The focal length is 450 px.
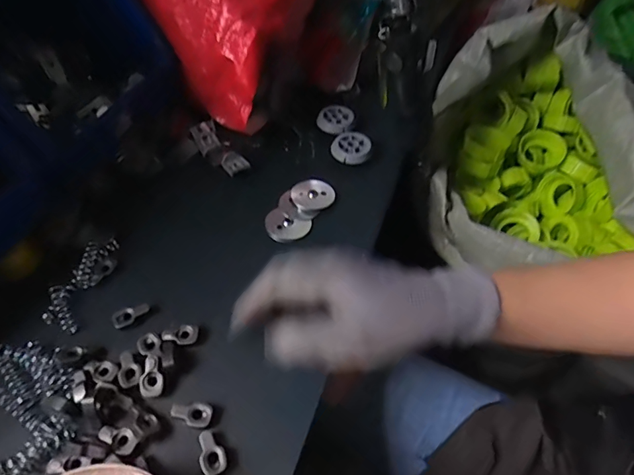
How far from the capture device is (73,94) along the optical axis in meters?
0.514

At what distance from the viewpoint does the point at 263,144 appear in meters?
0.515

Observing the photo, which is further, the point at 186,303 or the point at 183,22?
the point at 183,22

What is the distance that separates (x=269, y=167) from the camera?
500 mm

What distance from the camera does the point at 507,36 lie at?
564mm

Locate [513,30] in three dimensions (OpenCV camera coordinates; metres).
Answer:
(0.246, -0.258, 0.557)

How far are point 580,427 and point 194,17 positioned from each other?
53.9 centimetres

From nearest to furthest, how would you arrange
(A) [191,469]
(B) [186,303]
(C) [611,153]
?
(A) [191,469] → (B) [186,303] → (C) [611,153]

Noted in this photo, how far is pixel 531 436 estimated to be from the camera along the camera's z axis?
0.413 meters

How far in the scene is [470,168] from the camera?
622 millimetres

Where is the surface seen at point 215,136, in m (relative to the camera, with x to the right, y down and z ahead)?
(-0.117, -0.116, 0.513)

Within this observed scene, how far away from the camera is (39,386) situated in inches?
13.34

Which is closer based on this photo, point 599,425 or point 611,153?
point 599,425

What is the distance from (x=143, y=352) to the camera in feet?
1.170

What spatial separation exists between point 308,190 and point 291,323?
220 mm

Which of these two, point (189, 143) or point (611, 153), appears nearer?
point (189, 143)

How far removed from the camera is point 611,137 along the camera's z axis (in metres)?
0.555

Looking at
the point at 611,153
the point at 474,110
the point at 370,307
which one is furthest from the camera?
the point at 474,110

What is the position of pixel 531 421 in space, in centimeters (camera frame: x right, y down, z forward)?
(20.1, 17.3, 41.8)

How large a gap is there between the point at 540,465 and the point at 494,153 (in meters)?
0.399

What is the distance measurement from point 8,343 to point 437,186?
46.3cm

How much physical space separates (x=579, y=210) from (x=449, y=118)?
23.9 cm

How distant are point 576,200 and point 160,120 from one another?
1.881ft
